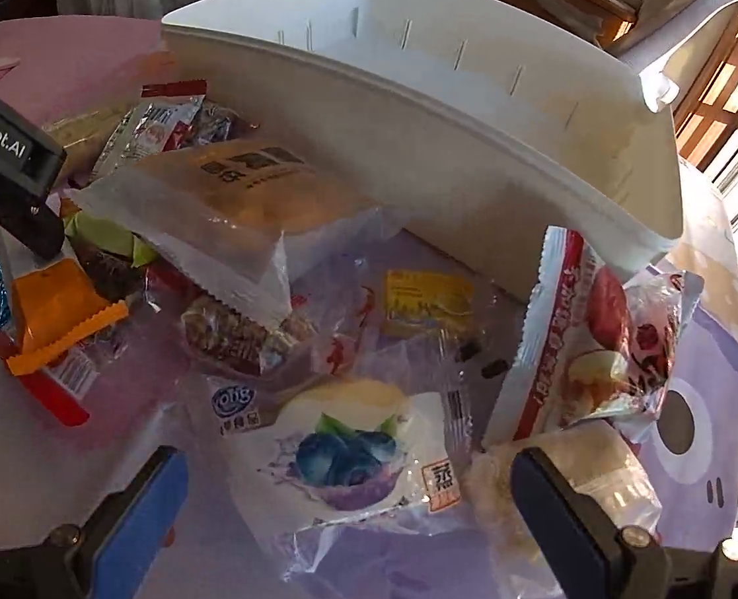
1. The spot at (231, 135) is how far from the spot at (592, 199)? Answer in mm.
Approximately 192 millimeters
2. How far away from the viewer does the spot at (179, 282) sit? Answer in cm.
Approximately 17.5 centimeters
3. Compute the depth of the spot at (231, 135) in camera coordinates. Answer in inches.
Approximately 8.4 inches
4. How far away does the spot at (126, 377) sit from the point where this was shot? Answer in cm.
Approximately 16.0 centimeters
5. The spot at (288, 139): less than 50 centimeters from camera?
Yes
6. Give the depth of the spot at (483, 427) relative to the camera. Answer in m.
Approximately 0.169 meters
